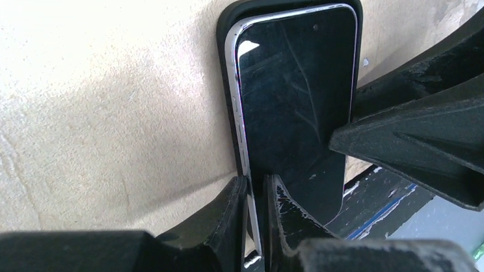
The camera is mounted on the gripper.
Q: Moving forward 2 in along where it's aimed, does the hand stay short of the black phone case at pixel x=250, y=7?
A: No.
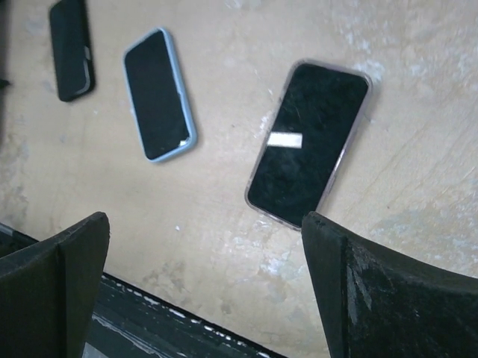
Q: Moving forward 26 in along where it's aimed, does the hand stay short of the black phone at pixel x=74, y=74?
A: No.
